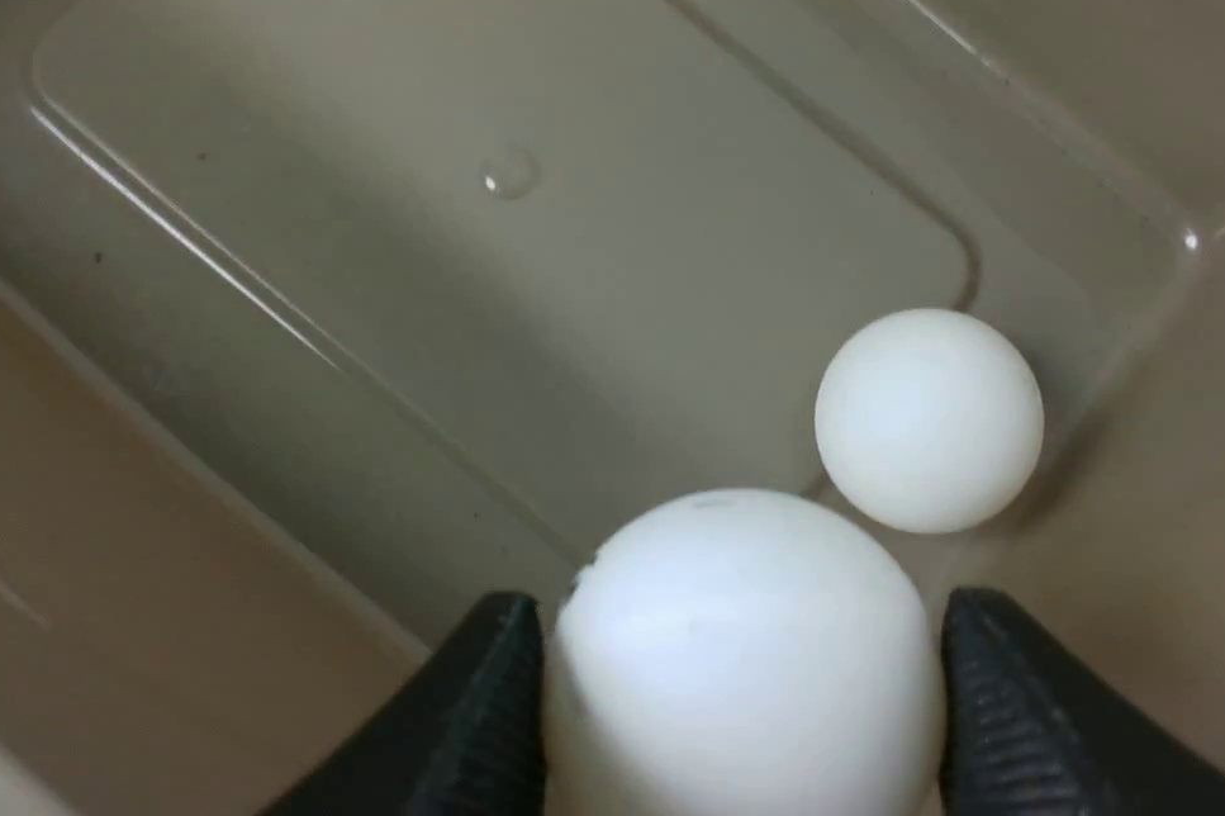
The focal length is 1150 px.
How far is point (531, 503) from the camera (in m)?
0.217
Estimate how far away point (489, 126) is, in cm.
22.8
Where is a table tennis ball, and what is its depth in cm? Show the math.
Position in the image: (926, 395)
Edge pixels: (815, 421), (1043, 421)
Apparent size = 1043 - 815 = 228 px
True size: about 3.8 cm
Distance from the camera = focal length * true size / apparent size = 1150 * 3.8 / 228 = 19.2 cm
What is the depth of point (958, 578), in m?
0.216
